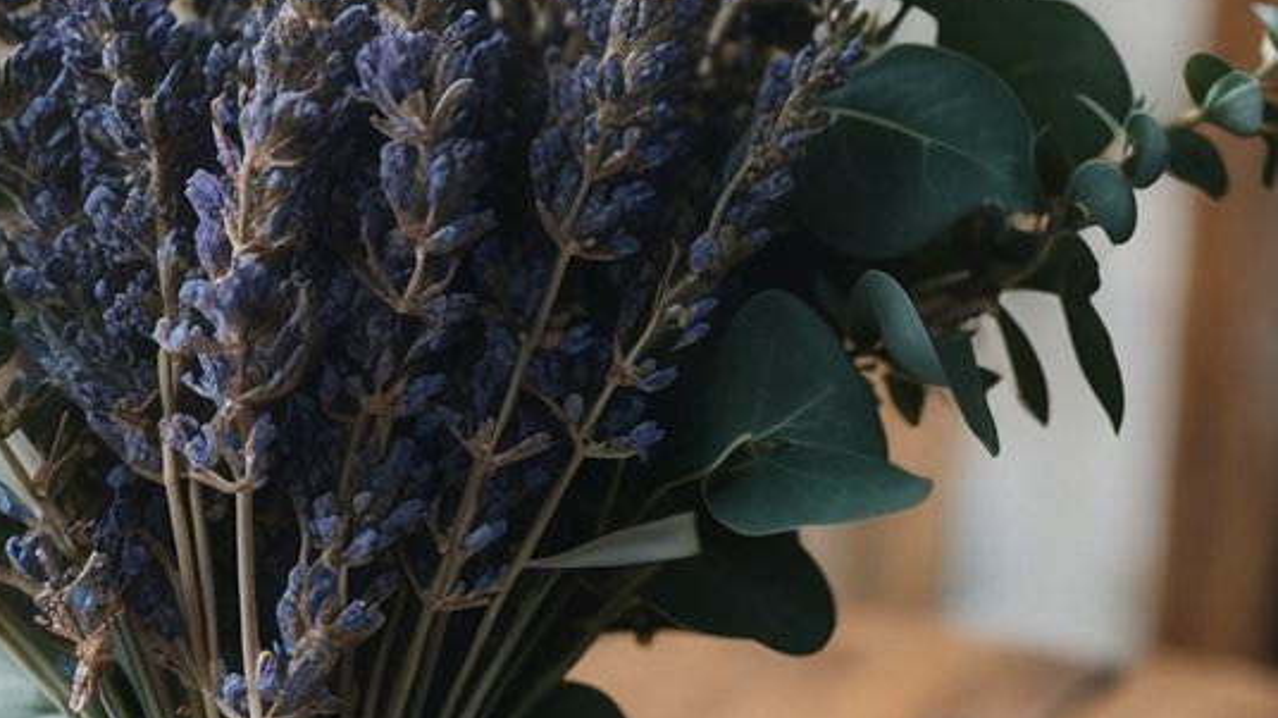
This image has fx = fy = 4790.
**Question:** Determine the distance from the point at (x=816, y=194) to the dark green leaf at (x=792, y=428). Use meters.
**Answer:** approximately 0.048 meters

**Question:** Find the real distance, not the image one, between the point at (x=964, y=149) and the point at (x=802, y=401). Use meters.
**Answer:** approximately 0.054 meters

**Question:** Compute the depth of the point at (x=802, y=401) in camera coordinates. Use meters.
**Answer:** approximately 0.762 meters

**Question:** depth from camera for the dark green leaf at (x=792, y=428)
Use meters.
**Answer:** approximately 0.763 meters

**Question:** How far into the scene is the point at (x=964, y=149), counting from the camera? Use meters.
**Answer:** approximately 0.782 meters

**Question:** Find the distance between the point at (x=709, y=599) and the camera. Use meters.
**Answer:** approximately 0.798 meters

**Question:** If I'm looking through this camera, how far away is the point at (x=816, y=194)? Use meters.
**Answer:** approximately 0.791 meters

